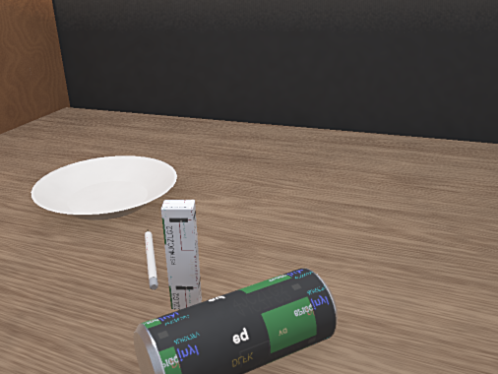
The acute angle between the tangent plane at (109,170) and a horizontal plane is 32°.
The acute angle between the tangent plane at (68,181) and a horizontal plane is 33°.
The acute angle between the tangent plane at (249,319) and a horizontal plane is 36°.
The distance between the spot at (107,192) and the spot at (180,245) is 26.1 centimeters.
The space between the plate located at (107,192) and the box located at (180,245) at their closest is 13.7 centimeters.
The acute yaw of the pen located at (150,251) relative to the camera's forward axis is 13°.
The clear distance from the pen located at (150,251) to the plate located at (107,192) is 2.7 centimeters.
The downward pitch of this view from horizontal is 24°.
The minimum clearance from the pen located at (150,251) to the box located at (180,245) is 2.1 centimeters.
